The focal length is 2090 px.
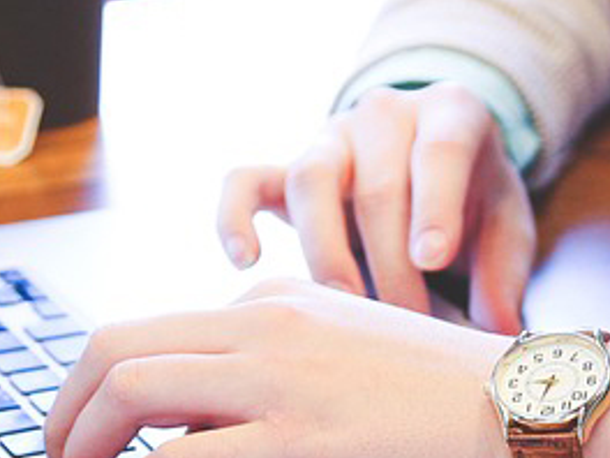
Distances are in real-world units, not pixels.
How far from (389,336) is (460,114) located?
0.88 ft

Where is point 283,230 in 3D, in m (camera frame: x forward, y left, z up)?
(0.98, 0.01, 0.00)

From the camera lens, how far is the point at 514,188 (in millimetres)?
970

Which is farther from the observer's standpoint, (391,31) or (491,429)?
(391,31)

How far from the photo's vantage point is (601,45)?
111cm

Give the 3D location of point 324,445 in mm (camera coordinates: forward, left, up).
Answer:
(671, -6, -69)

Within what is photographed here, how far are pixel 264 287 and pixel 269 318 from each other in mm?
56

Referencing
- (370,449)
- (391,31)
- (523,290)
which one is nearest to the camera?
(370,449)

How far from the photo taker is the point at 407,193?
909 millimetres

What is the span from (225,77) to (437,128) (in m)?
0.33

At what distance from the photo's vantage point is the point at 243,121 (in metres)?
1.16

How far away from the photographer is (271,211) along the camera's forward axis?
0.97m

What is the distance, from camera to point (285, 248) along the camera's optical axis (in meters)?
0.97

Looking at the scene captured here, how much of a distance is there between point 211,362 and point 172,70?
1.95 ft

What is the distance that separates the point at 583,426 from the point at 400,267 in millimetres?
236

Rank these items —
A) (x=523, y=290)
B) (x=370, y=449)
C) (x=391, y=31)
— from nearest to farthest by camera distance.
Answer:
(x=370, y=449)
(x=523, y=290)
(x=391, y=31)

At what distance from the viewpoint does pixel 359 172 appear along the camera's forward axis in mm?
924

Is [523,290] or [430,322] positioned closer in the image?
[430,322]

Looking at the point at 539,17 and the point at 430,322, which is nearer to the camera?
the point at 430,322

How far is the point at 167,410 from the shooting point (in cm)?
69

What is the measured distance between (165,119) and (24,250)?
215 millimetres

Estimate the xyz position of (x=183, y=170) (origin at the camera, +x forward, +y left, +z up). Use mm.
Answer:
(1086, 62, 30)

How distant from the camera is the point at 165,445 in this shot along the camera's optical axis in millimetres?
670
